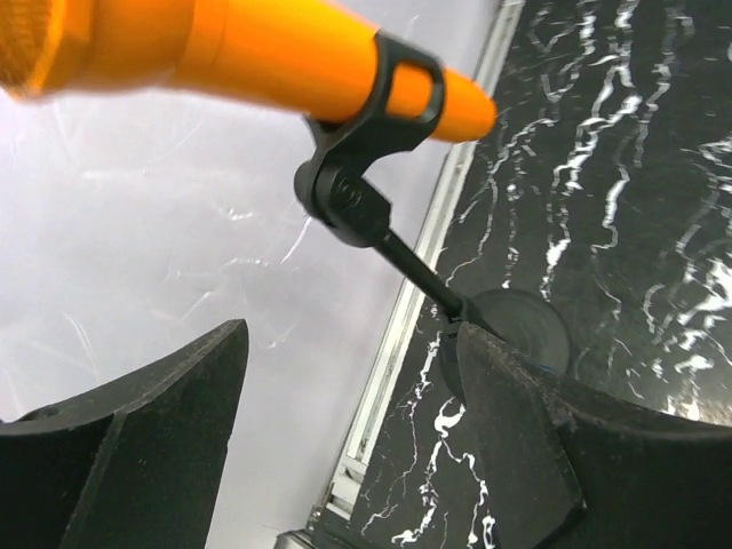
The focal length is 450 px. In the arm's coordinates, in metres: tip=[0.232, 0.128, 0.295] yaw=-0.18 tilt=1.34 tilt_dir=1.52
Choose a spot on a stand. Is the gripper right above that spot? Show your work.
Stand: pixel (334, 191)
Going straight down, the gripper lands at: (510, 425)
Gap right in the image ≈ 0.002 m
Gap up in the image ≈ 0.046 m
Image right, in the arm's axes = (cos(yaw), sin(yaw)) = (cos(-0.18), sin(-0.18)) = (0.984, -0.179)
Image up, in the arm's axes = (-sin(yaw), cos(yaw)) = (0.179, 0.984)
Move = gap right * image right + gap up * image up = 0.002 * (0.984, -0.179) + 0.046 * (0.179, 0.984) = (0.010, 0.045) m
Goal = tip + move = (0.232, 0.128) + (0.010, 0.045) = (0.242, 0.173) m
Length of the move = sqrt(0.010^2 + 0.045^2) = 0.046 m
Lined up (within 0.02 m)? 0.046 >= 0.02, so no
